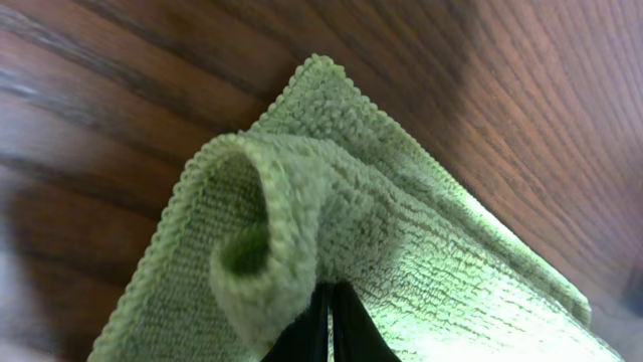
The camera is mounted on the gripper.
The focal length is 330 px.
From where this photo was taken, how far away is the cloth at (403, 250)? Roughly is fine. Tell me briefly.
Roughly 100 mm from the viewpoint.
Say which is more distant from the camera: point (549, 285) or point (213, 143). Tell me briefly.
Point (549, 285) is the farther one.
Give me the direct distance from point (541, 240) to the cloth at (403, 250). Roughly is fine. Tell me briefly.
Straight line: 112 mm.
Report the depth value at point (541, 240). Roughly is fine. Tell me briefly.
It's roughly 169 mm from the lens.
